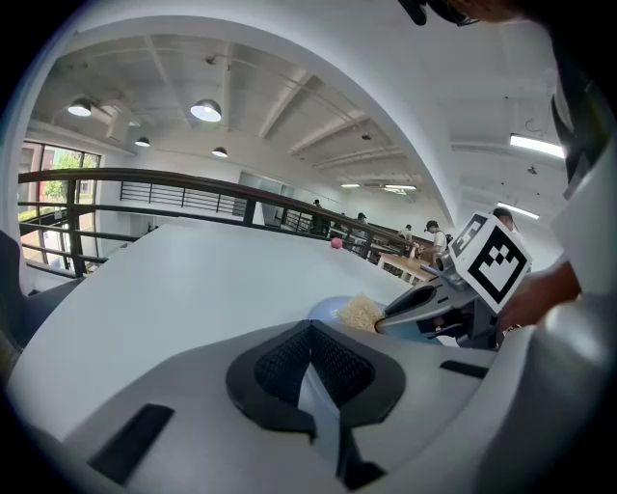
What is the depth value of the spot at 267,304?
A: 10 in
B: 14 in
A
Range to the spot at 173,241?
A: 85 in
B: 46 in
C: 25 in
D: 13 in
D
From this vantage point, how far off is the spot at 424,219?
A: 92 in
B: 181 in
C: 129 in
B
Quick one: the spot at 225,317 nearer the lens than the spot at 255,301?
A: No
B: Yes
B
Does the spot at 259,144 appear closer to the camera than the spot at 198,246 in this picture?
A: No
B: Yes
A
